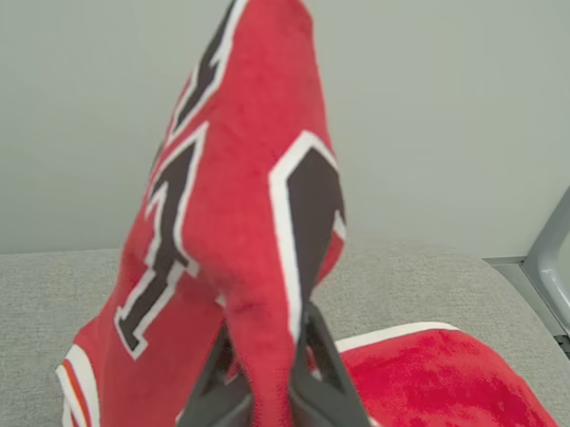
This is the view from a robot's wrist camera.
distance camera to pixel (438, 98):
69.8 cm.
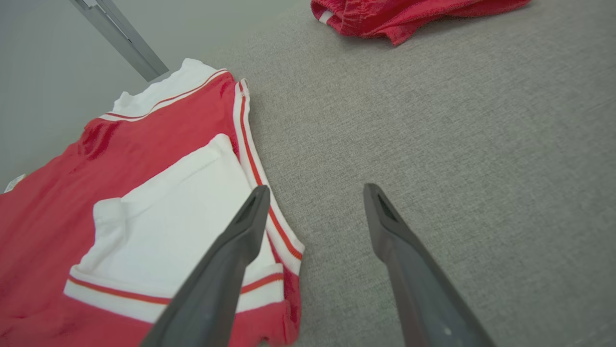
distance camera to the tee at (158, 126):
23.7 cm.
